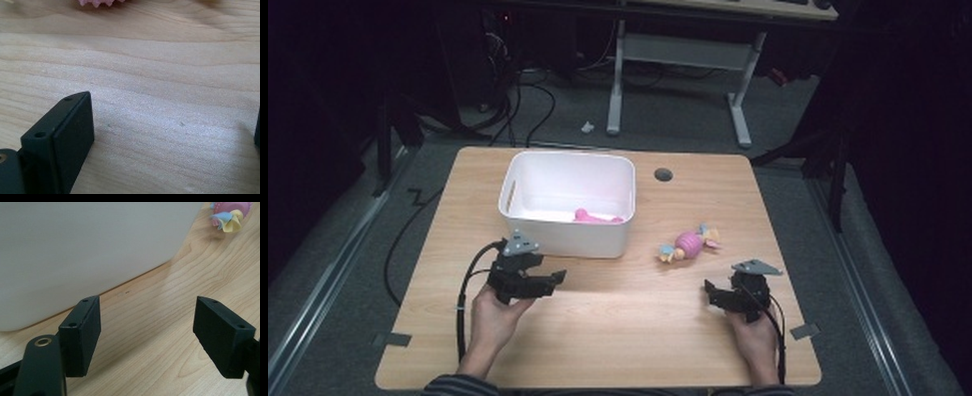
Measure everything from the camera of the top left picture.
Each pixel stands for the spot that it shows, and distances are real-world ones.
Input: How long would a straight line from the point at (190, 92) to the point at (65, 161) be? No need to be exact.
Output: Approximately 7 centimetres.
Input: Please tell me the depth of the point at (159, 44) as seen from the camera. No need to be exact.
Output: Approximately 13 centimetres.
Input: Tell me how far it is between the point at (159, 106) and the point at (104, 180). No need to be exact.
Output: Approximately 4 centimetres.
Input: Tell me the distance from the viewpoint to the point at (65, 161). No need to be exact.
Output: Approximately 6 centimetres.
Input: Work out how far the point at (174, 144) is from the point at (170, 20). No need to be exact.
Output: Approximately 7 centimetres.
